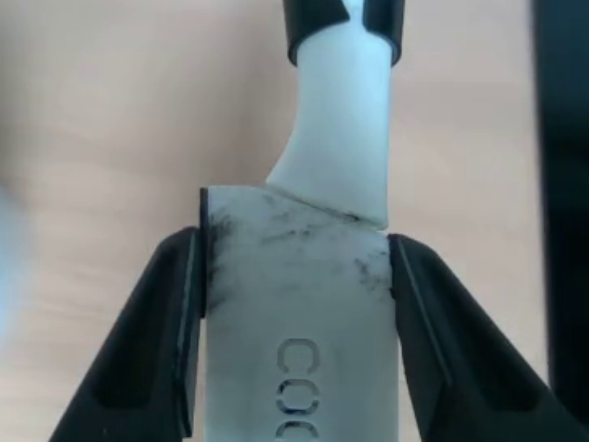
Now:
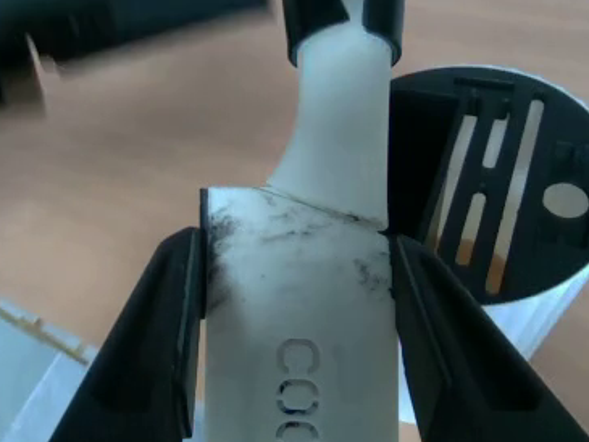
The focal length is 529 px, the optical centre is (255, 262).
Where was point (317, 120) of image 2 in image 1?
moved
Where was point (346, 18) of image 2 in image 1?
moved
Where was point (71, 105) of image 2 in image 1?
out of view
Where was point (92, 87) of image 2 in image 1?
out of view
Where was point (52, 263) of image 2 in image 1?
out of view
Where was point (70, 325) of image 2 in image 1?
out of view
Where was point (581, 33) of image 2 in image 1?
out of view
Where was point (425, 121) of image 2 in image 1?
out of view
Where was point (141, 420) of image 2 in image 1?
on the gripper
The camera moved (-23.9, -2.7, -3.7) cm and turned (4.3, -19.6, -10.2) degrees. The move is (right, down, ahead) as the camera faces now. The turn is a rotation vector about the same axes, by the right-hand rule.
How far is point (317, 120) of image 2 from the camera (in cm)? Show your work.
In image 1: it moved, so can't triangulate
Depth ≈ 12.7 cm
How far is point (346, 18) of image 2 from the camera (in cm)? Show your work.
In image 1: it moved, so can't triangulate
Depth ≈ 12.9 cm
